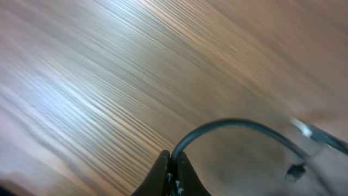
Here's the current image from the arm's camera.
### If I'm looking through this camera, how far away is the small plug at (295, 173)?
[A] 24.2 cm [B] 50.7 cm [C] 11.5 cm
A

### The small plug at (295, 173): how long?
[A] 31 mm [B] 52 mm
A

